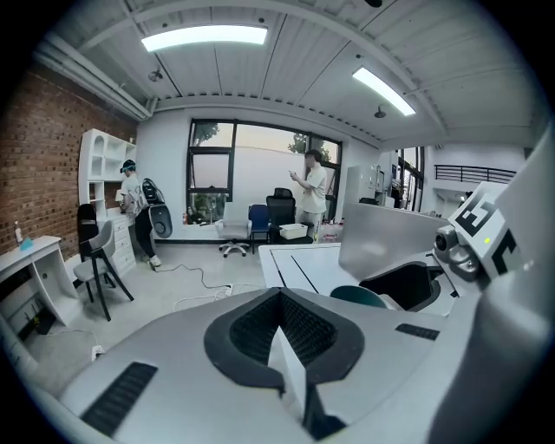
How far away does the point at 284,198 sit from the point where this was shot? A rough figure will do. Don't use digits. two hundred three centimetres
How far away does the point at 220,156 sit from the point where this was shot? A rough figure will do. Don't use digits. two hundred thirty-nine centimetres
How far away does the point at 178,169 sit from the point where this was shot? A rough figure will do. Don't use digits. two hundred centimetres
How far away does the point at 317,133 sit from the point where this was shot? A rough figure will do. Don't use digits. two hundred sixty-three centimetres
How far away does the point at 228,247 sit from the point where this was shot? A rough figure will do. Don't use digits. two hundred thirty-one centimetres
